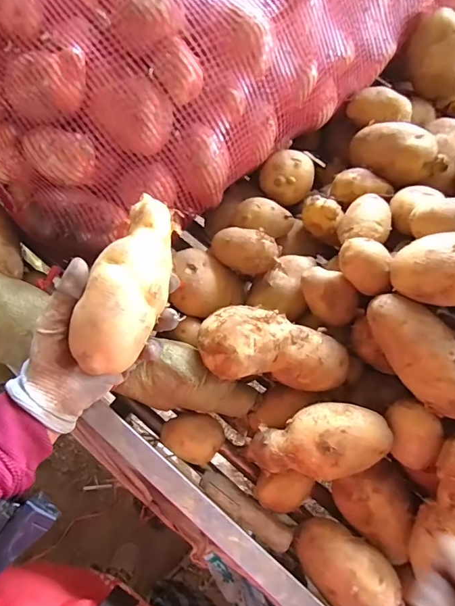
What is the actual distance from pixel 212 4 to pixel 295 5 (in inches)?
3.50

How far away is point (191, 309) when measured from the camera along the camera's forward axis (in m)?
0.426

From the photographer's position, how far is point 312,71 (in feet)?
1.458

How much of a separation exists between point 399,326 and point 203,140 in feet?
0.802

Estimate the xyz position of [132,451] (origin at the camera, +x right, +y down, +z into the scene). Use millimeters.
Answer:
(-93, 144, 366)

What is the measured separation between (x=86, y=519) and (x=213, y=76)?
3.779ft

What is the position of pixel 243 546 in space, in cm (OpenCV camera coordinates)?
(1.4, 22.5, 35.6)

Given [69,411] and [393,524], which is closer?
[69,411]

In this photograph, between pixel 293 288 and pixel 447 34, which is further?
pixel 447 34

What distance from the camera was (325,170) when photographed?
55.7cm

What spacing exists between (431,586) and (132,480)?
29.4 cm

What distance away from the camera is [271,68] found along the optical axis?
415mm

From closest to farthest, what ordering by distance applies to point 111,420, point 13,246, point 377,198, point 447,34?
1. point 111,420
2. point 13,246
3. point 377,198
4. point 447,34

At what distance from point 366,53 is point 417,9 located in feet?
0.318

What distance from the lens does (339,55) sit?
1.568 feet

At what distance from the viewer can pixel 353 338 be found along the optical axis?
0.428 meters

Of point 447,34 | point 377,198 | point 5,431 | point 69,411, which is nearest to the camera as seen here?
point 5,431

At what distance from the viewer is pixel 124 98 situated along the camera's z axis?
1.193 feet

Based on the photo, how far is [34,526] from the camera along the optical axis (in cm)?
29.8

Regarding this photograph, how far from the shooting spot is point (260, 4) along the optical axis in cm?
40.1

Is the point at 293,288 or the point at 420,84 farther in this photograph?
the point at 420,84

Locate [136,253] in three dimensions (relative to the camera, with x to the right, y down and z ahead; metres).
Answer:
(-0.075, -0.038, 0.321)

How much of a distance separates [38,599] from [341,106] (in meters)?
0.643
